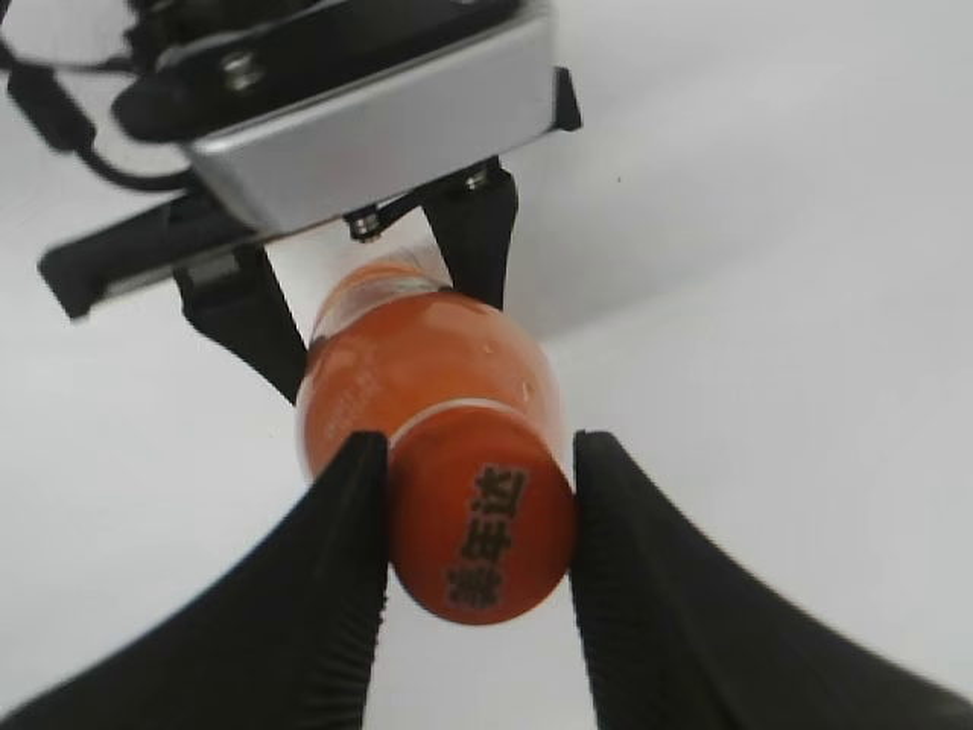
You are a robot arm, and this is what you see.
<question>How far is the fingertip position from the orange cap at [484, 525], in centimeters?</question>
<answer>1.3</answer>
